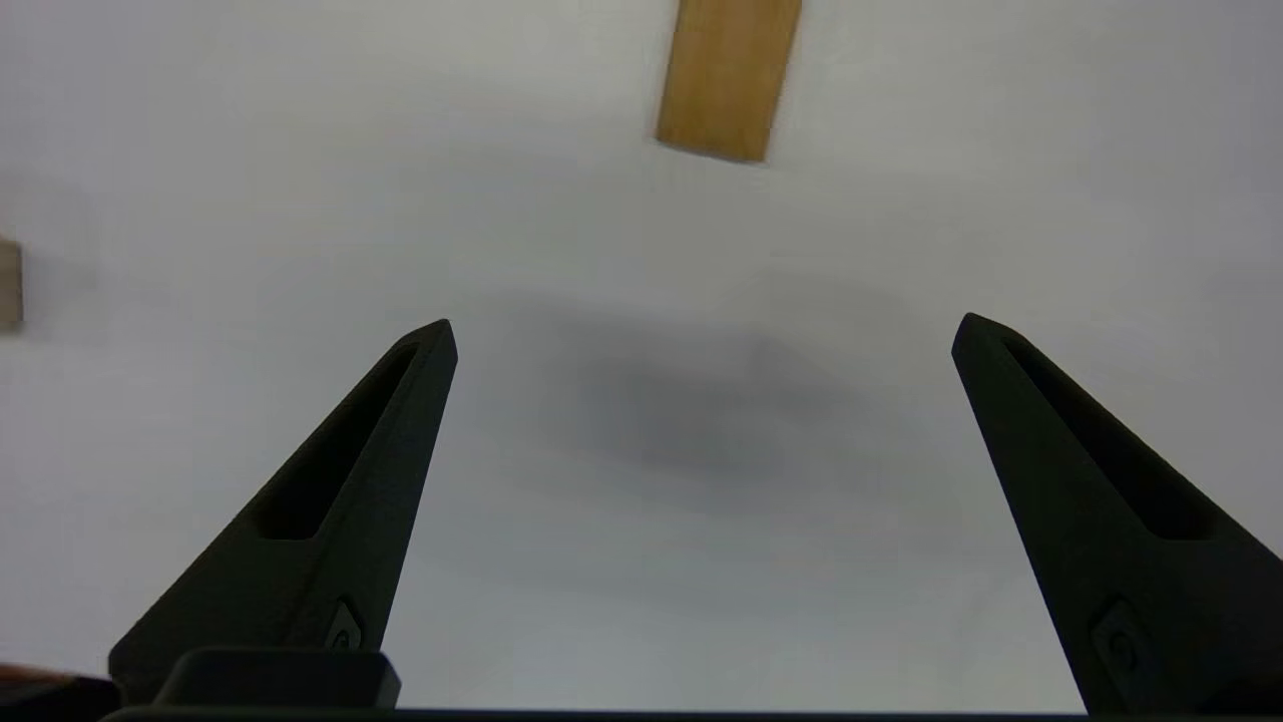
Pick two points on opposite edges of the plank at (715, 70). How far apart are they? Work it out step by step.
Physical size ≈ 3.5 cm
Opposite edges: (669, 62), (784, 84)
Size in the image = √((784 − 669)² + (84 − 62)²) = 117 px
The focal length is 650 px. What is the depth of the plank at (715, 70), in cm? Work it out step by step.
Depth = focal length × physical size ÷ size in the image = 650 × 3.5 ÷ 117 = 19.4 cm
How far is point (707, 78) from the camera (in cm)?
19.4
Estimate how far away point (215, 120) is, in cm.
20.7
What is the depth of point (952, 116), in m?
0.210
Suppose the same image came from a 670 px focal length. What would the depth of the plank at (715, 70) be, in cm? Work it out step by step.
Depth = focal length × physical size ÷ size in the image = 670 × 3.5 ÷ 117 = 20.0 cm
